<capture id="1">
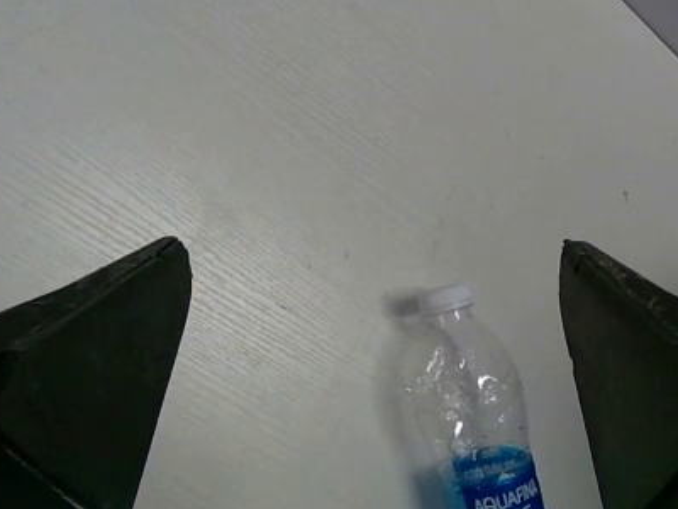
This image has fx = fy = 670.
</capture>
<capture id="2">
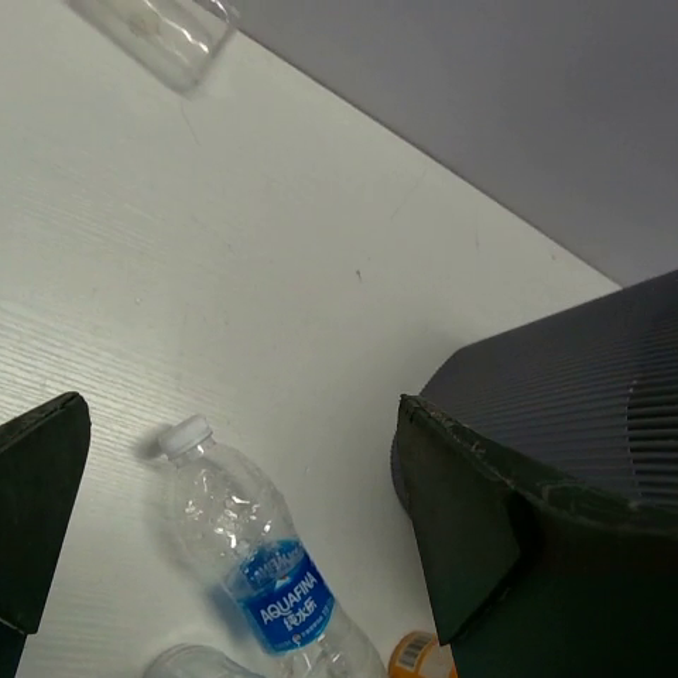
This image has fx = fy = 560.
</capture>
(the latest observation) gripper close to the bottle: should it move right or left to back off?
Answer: right
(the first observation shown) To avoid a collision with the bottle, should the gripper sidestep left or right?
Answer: left
